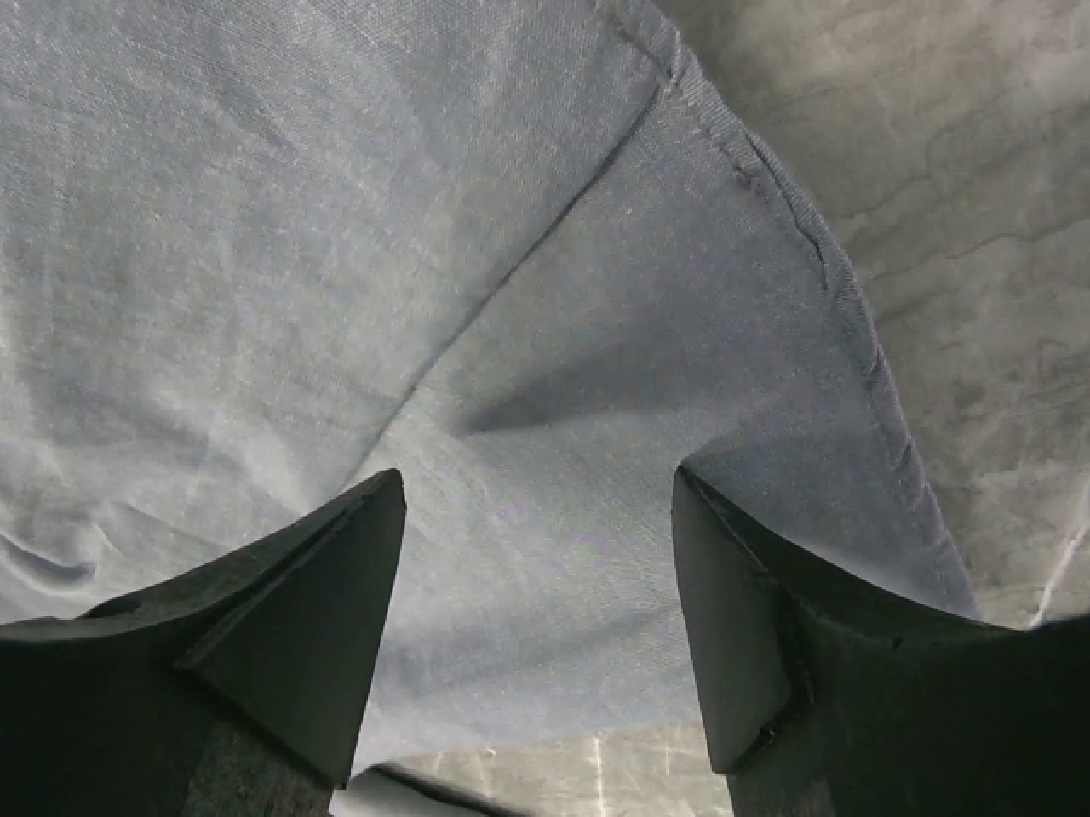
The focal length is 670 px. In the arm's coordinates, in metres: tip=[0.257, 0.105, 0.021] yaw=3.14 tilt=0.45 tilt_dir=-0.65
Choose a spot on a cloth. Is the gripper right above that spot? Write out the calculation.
Cloth: pixel (470, 245)
Spot straight below the gripper: (551, 462)
Error right in the picture ≈ -0.015 m
Error up in the picture ≈ 0.052 m
Picture right, in the arm's axes = (cos(yaw), sin(yaw)) = (cos(3.14), sin(3.14)) = (-1.000, 0.002)
Picture up, in the arm's axes = (-sin(yaw), cos(yaw)) = (-0.002, -1.000)
Move = error right × picture right + error up × picture up = -0.015 × (-1.000, 0.002) + 0.052 × (-0.002, -1.000) = (0.015, -0.052) m
Target = tip + move = (0.257, 0.105) + (0.015, -0.052) = (0.272, 0.053) m
Length of the move = √(0.015² + (-0.052)²) = 0.054 m
Lined up (within 0.02 m)? 0.054 ≥ 0.02, so no
